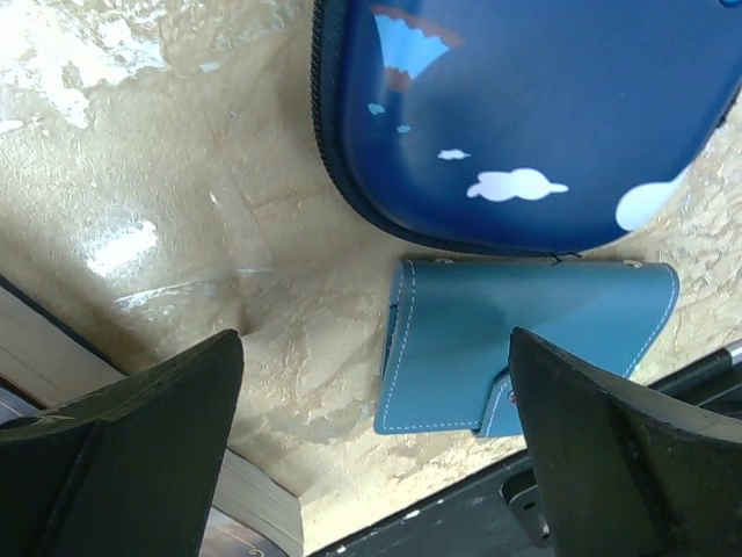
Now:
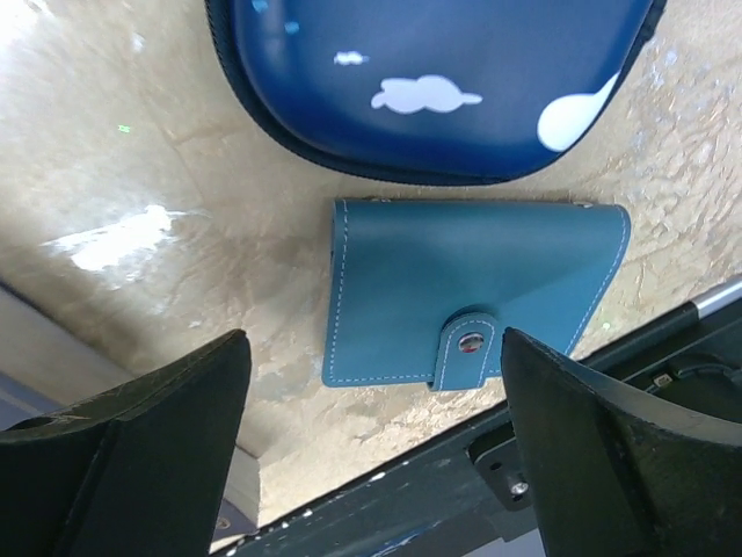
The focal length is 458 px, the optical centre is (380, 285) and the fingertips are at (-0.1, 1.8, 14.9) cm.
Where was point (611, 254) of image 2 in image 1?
[660, 310]
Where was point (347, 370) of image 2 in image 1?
[399, 417]
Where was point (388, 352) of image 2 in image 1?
[440, 399]
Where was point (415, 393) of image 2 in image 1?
[455, 436]
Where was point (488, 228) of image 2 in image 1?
[545, 286]
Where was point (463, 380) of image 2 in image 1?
[509, 428]
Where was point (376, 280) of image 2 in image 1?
[437, 335]
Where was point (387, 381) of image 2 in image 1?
[436, 428]
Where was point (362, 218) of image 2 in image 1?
[429, 280]
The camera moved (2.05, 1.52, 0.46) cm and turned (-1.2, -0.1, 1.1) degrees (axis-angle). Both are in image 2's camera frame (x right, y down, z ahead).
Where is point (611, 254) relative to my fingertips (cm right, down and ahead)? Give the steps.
Match in image 1: (660, 310)
Lens distortion: small
Corrected for the turn = (660, 310) rotated by (1.2, 0.1, -1.1) degrees = (661, 295)
Disparity in x = 661 − 611 = 50 px
Pixels from centre = 661 − 380 = 281 px
Depth = (focal length × move right − pixels from centre × move ahead) / disparity = (458 × 2.05 − 281 × 0.46) / 50 = (938.9 − 129.26) / 50 = 809.64 / 50 = 16.2 cm
Right of the camera = (x − centre x) × depth / focal length = (611 − 380) × 16.2 / 458 = 8.2 cm
Down from the camera = (y − centre y) × depth / focal length = (254 − 285) × 16.2 / 458 = -1.1 cm
From the fingertips = (right, down, depth) − fingertips = (8.2, -1.1, 16.2) − (-0.1, 1.8, 14.9) = (8.3, -2.9, 1.3) cm
Between the fingers? no
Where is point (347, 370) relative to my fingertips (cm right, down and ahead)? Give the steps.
Match in image 1: (399, 417)
Lens distortion: small
Corrected for the turn = (399, 417) rotated by (1.2, 0.1, -1.1) degrees = (402, 406)
Disparity in x = 402 − 347 = 55 px
Pixels from centre = 402 − 380 = 22 px
Depth = (focal length × move right − pixels from centre × move ahead) / disparity = (458 × 2.05 − 22 × 0.46) / 55 = (938.9 − 10.12) / 55 = 928.78 / 55 = 16.9 cm
Right of the camera = (x − centre x) × depth / focal length = (347 − 380) × 16.9 / 458 = -1.2 cm
Down from the camera = (y − centre y) × depth / focal length = (370 − 285) × 16.9 / 458 = 3.1 cm
From the fingertips = (right, down, depth) − fingertips = (-1.2, 3.1, 16.9) − (-0.1, 1.8, 14.9) = (-1.1, 1.3, 2.0) cm
Between the fingers? no
